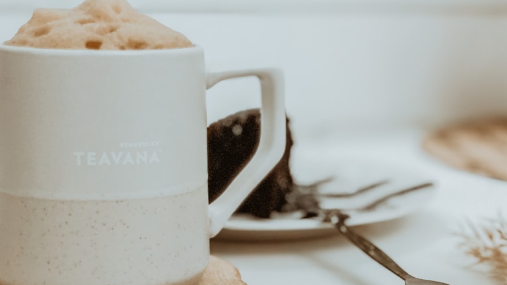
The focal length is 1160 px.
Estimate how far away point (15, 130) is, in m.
0.45
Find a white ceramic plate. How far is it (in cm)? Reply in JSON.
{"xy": [340, 182], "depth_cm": 68.0}
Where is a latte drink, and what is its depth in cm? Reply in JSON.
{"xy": [107, 159], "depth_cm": 44.1}
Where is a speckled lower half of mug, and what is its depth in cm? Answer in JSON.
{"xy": [98, 249], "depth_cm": 44.3}
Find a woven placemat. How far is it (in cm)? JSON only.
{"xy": [498, 148], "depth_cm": 87.8}
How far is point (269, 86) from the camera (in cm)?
49.9
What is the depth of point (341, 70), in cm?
98.4
